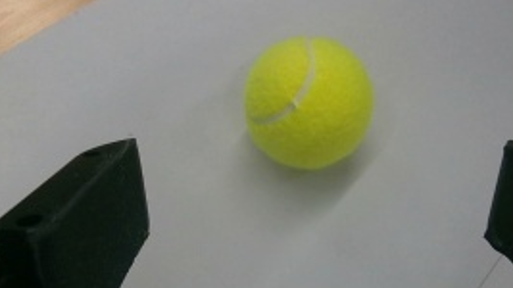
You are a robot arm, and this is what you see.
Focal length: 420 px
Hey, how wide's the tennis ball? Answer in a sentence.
The tennis ball is approximately 2.4 inches in width.
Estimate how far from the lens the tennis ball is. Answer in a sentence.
Seen from the camera, the tennis ball lies at a depth of 7.2 inches.
